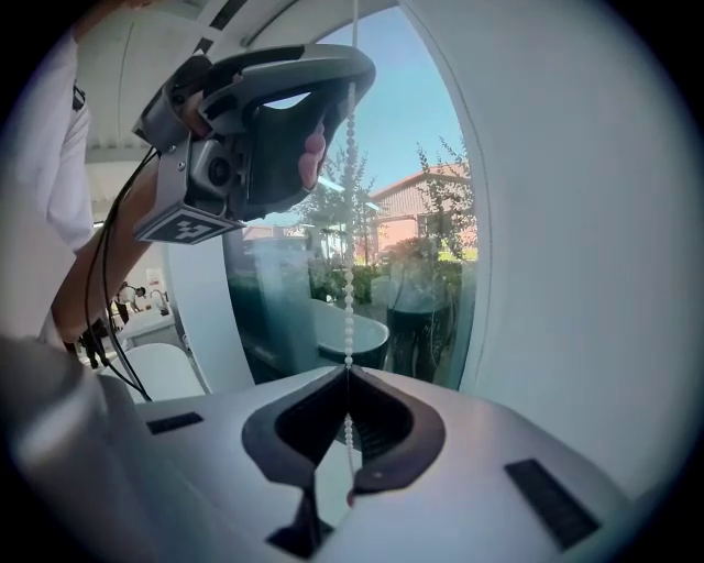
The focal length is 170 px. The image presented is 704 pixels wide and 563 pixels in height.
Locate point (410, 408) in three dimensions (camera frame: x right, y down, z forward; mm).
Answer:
(25, 53, 58)

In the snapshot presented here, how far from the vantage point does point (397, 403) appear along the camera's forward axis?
0.065 m

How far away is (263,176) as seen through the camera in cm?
9.4

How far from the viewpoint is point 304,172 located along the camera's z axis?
9.9 cm

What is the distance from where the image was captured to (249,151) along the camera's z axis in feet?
0.266

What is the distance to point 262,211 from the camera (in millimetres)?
115

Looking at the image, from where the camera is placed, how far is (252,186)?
9.6 cm

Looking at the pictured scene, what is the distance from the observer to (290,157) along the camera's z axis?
91mm

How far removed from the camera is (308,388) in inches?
2.89

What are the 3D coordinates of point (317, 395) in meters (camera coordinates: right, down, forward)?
(-0.017, 0.055, 0.071)

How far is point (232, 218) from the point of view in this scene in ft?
0.345

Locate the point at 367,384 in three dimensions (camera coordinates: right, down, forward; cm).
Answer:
(0.8, 5.5, 8.1)
